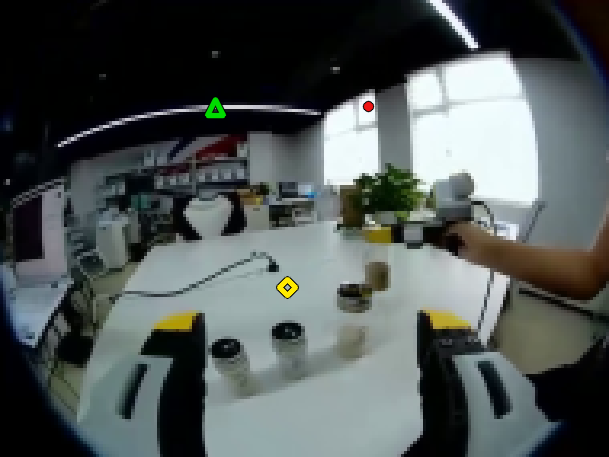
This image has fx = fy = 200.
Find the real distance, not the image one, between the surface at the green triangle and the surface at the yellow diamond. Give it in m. about 3.66 m
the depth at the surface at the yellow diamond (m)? about 0.53 m
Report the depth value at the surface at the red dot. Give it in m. about 2.87 m
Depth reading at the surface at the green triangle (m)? about 2.89 m
